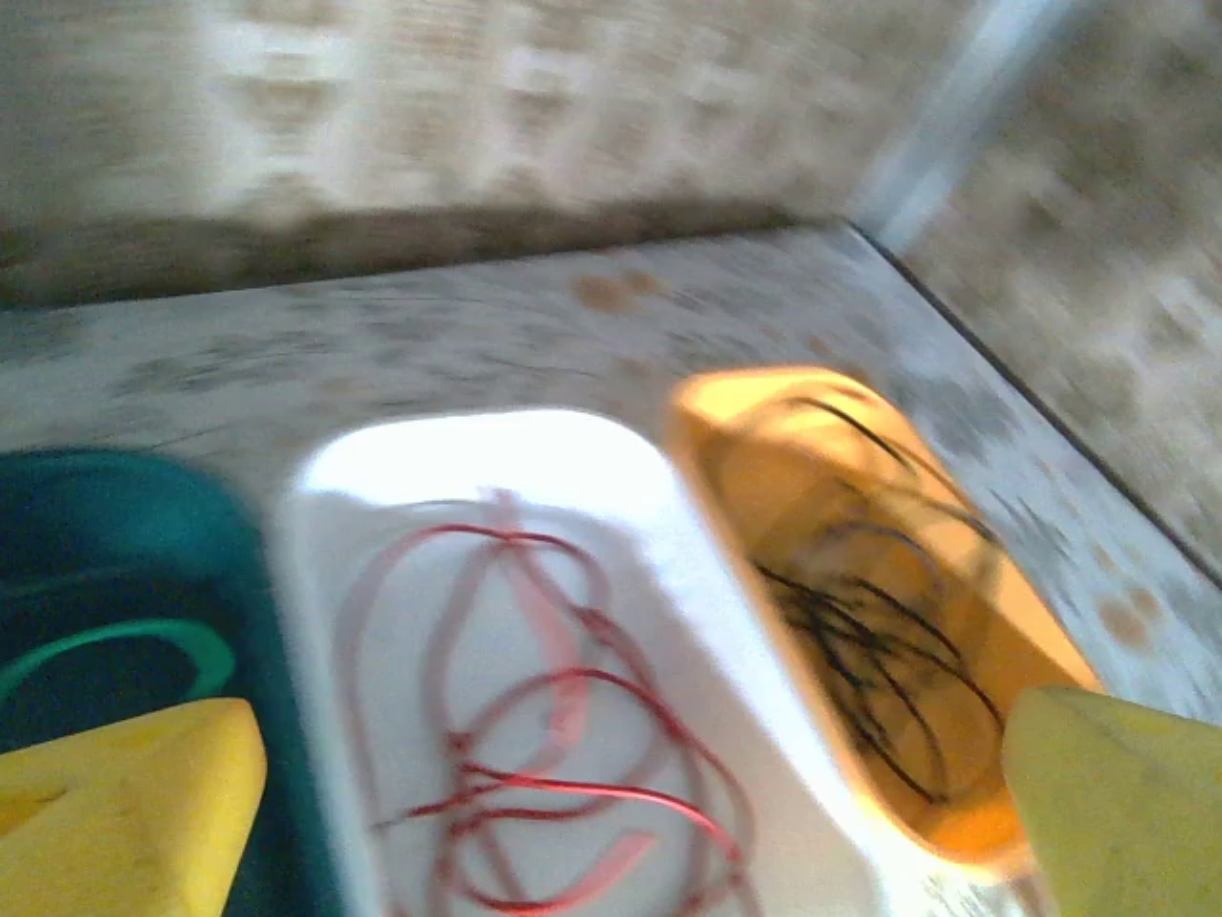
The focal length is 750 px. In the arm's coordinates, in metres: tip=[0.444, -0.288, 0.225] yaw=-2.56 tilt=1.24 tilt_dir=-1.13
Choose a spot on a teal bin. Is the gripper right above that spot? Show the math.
Teal bin: pixel (138, 610)
Where the gripper would land: below the picture
Error right in the picture ≈ -0.113 m
Error up in the picture ≈ 0.104 m
Picture right, in the arm's axes = (cos(yaw), sin(yaw)) = (cos(-2.56), sin(-2.56)) = (-0.836, -0.549)
Picture up, in the arm's axes = (-sin(yaw), cos(yaw)) = (0.549, -0.836)
Move = error right * picture right + error up * picture up = -0.113 * (-0.836, -0.549) + 0.104 * (0.549, -0.836) = (0.152, -0.025) m
Goal = tip + move = (0.444, -0.288) + (0.152, -0.025) = (0.596, -0.313) m
Length of the move = sqrt(0.152^2 + (-0.025)^2) = 0.154 m
Lined up (within 0.02 m)? 0.154 >= 0.02, so no
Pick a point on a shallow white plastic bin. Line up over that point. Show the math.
Shallow white plastic bin: pixel (592, 486)
Where the gripper would land: below the picture
Error right in the picture ≈ 0.049 m
Error up in the picture ≈ 0.191 m
Picture right, in the arm's axes = (cos(yaw), sin(yaw)) = (cos(-2.56), sin(-2.56)) = (-0.836, -0.549)
Picture up, in the arm's axes = (-sin(yaw), cos(yaw)) = (0.549, -0.836)
Move = error right * picture right + error up * picture up = 0.049 * (-0.836, -0.549) + 0.191 * (0.549, -0.836) = (0.064, -0.187) m
Goal = tip + move = (0.444, -0.288) + (0.064, -0.187) = (0.508, -0.475) m
Length of the move = sqrt(0.064^2 + (-0.187)^2) = 0.198 m
Already lined up (within 0.02 m)? 0.198 >= 0.02, so no
